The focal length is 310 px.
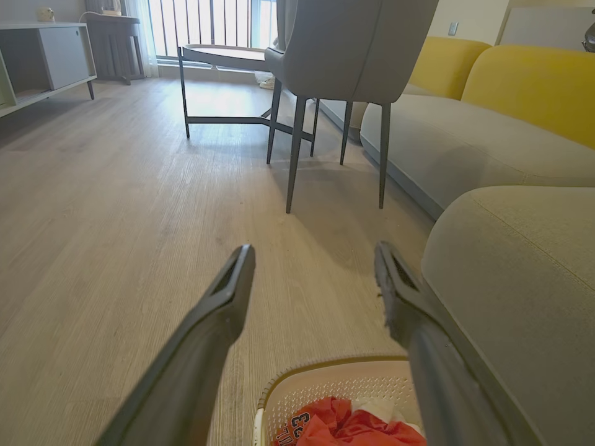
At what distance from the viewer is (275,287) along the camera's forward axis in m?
0.818

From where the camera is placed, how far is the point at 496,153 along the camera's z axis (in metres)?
0.851

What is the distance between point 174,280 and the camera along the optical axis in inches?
32.57

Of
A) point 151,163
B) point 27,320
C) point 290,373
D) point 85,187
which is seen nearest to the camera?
point 290,373

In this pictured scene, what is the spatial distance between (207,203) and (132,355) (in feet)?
2.099

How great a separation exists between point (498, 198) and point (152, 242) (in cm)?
93.1

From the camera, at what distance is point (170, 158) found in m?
1.527

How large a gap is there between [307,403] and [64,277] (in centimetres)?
71.2

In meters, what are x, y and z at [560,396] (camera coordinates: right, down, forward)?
(0.364, 0.243, 0.384)

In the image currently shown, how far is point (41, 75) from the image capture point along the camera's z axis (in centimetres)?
176.5

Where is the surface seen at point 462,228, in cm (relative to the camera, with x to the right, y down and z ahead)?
(33.1, 1.2, 58.3)

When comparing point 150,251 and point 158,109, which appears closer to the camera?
point 150,251

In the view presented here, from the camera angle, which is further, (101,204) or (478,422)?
(101,204)

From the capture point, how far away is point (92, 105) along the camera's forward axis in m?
2.287

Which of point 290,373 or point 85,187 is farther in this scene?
point 85,187

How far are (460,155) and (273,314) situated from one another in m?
0.772

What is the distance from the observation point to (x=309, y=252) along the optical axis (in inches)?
37.60

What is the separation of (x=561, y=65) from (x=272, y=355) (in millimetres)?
1702

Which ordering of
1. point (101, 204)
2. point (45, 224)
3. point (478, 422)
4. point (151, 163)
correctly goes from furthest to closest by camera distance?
1. point (151, 163)
2. point (101, 204)
3. point (45, 224)
4. point (478, 422)

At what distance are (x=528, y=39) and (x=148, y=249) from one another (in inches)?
94.49

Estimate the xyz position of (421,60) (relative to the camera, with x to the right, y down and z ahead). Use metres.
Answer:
(0.917, -1.215, 2.134)

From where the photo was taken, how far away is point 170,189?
49.22 inches

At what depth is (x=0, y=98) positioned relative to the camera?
4.730 ft
